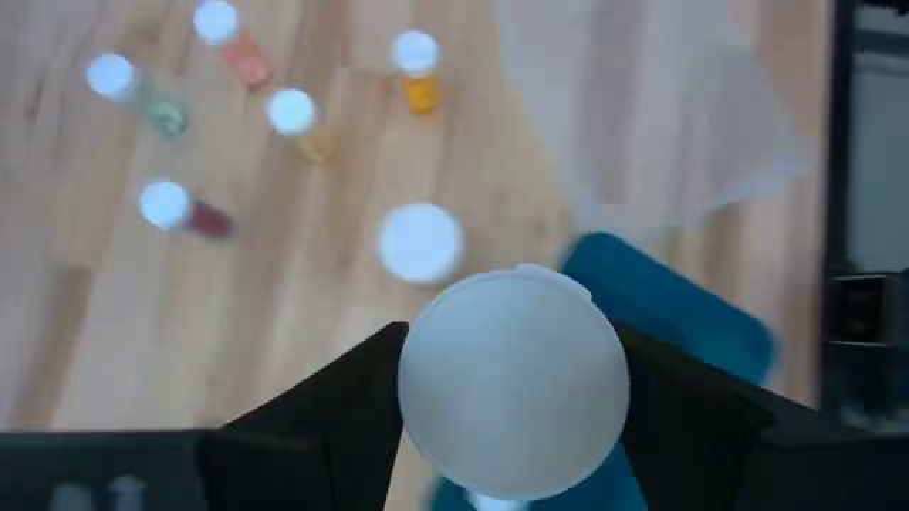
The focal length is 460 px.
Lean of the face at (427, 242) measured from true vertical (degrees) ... 89
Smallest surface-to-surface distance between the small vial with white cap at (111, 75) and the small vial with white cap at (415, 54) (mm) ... 153
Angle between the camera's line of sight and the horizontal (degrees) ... 81
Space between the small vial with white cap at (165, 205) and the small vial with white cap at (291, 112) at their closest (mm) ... 61
